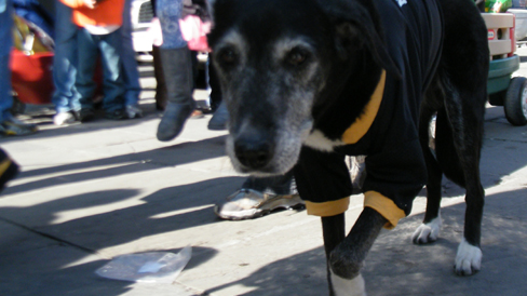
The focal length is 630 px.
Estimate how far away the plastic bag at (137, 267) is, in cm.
247.9
